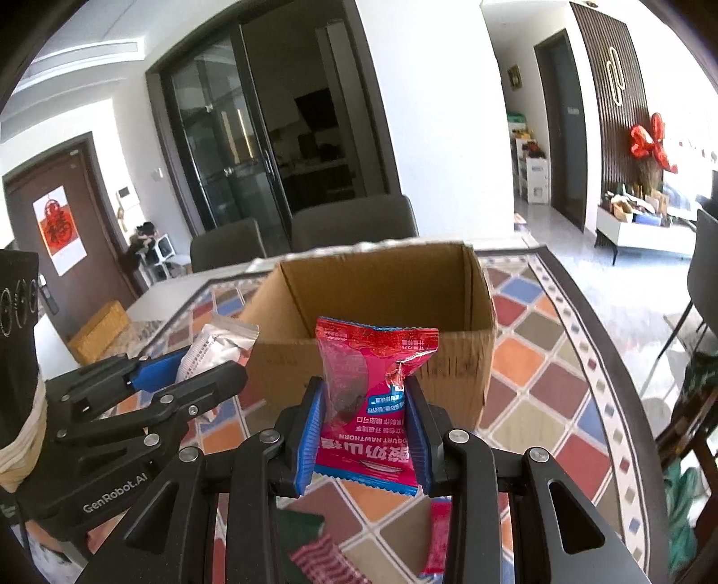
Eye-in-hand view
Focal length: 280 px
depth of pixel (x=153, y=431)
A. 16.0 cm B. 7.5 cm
B.
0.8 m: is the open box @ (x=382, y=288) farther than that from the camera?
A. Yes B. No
B.
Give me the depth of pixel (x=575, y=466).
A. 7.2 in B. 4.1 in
A.
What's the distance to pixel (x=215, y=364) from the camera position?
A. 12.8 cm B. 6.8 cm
A.
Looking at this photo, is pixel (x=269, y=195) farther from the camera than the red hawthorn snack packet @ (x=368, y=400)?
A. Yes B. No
A.
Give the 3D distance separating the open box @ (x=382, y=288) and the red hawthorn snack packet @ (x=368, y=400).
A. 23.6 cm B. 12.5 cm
A.
